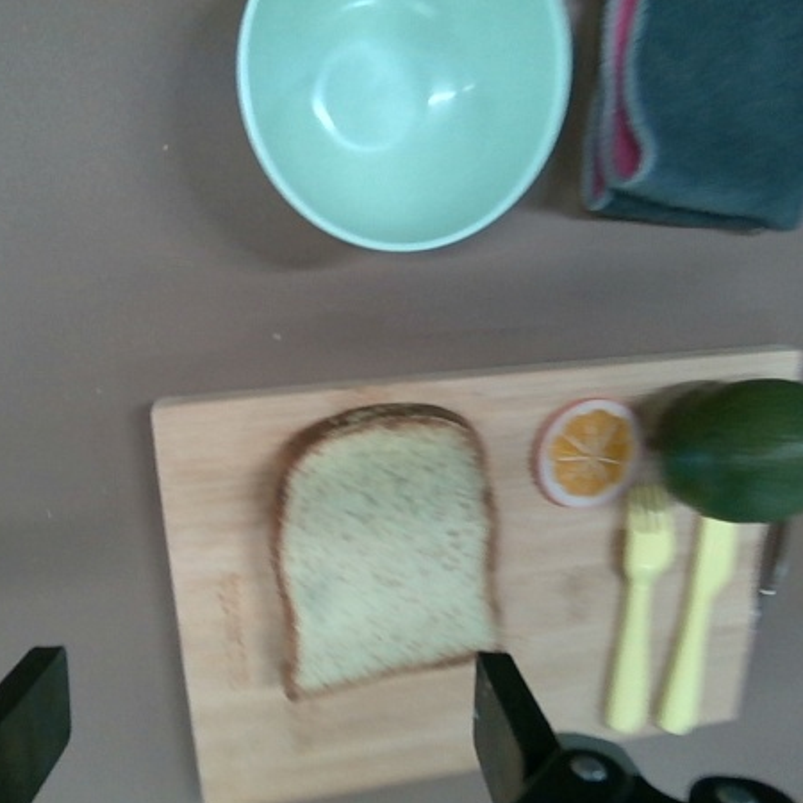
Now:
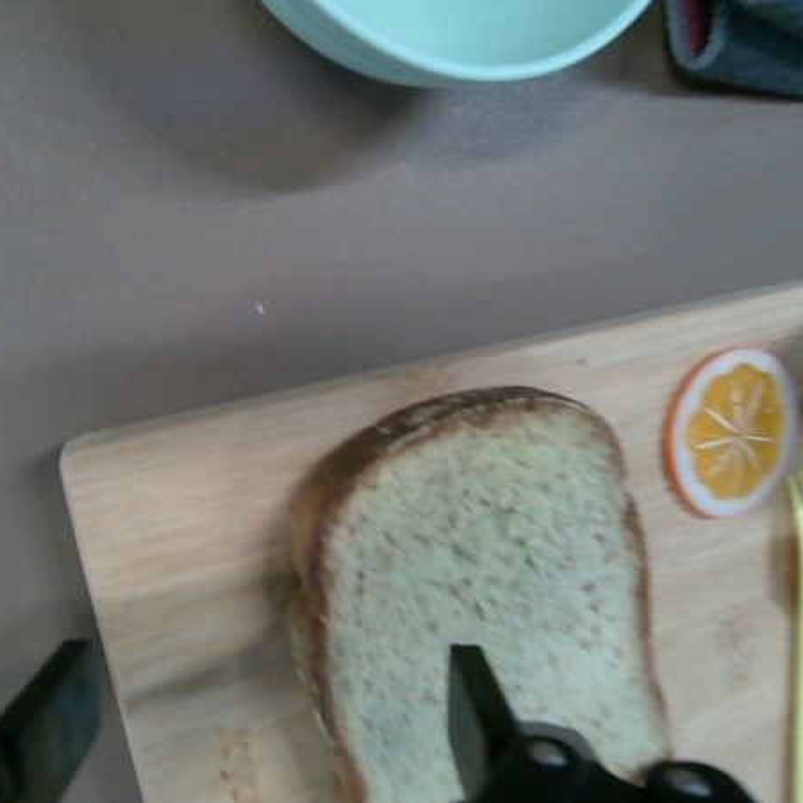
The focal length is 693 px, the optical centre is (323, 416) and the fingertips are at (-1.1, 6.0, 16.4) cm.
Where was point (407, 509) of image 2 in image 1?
[339, 469]
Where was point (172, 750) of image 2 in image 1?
[193, 577]
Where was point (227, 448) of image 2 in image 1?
[244, 417]
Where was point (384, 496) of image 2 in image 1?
[325, 460]
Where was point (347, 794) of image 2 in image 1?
[284, 620]
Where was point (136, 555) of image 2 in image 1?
[187, 468]
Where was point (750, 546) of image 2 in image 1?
[594, 530]
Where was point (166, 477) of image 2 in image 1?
[208, 428]
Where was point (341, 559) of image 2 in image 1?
[295, 490]
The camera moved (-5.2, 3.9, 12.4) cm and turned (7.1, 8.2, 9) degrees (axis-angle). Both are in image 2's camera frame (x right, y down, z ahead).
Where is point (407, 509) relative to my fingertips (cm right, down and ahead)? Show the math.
In image 1: (339, 469)
Lens distortion: small
With the camera's turn undone = (339, 469) rotated by (-7.1, -8.2, -9) degrees = (254, 562)
Parallax in x = 254 - 407 = -153 px
Pixels from centre = 254 - 323 = -69 px
Depth = (focal length * move right - pixels from centre * move ahead) / parallax = (693 * (-5.2) - (-69) * 12.4) / (-153) = (-3603.6 - (-855.6)) / (-153) = -2748 / (-153) = 18.0 cm
Right of the camera = (x - centre x) * depth / focal length = (407 - 323) * 18.0 / 693 = 2.2 cm
Down from the camera = (y - centre y) * depth / focal length = (509 - 416) * 18.0 / 693 = 2.4 cm
Offset = (right, down, depth) - fingertips = (2.2, 2.4, 18.0) - (-1.1, 6.0, 16.4) = (3.3, -3.6, 1.6) cm
Between the fingers? no
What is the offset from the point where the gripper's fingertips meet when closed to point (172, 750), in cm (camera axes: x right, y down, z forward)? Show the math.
In image 1: (193, 577)
Lens distortion: small
With the camera's turn undone = (193, 577) rotated by (-7.1, -8.2, -9) degrees = (116, 707)
Parallax in x = 116 - 172 = -56 px
Pixels from centre = 116 - 323 = -207 px
Depth = (focal length * move right - pixels from centre * move ahead) / parallax = (693 * (-5.2) - (-207) * 12.4) / (-56) = (-3603.6 - (-2566.8)) / (-56) = -1036.8 / (-56) = 18.5 cm
Right of the camera = (x - centre x) * depth / focal length = (172 - 323) * 18.5 / 693 = -4.0 cm
Down from the camera = (y - centre y) * depth / focal length = (750 - 416) * 18.5 / 693 = 8.9 cm
Offset = (right, down, depth) - fingertips = (-4.0, 8.9, 18.5) - (-1.1, 6.0, 16.4) = (-2.9, 2.9, 2.1) cm
Between the fingers? no
